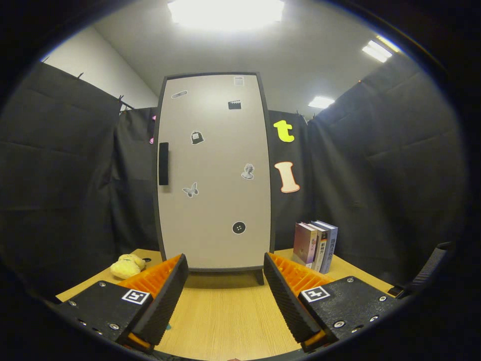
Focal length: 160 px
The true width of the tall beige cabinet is 331 millimetres.
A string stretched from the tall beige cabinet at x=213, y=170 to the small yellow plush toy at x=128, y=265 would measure 507 millimetres.
